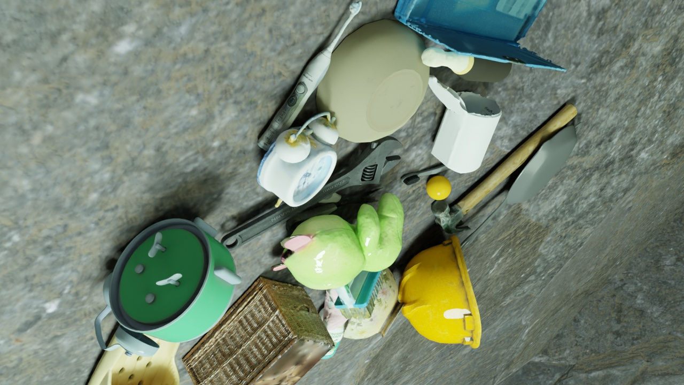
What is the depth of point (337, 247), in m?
0.629
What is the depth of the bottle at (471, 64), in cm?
60.7
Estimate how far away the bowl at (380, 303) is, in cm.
87.8
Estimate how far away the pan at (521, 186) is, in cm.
97.0
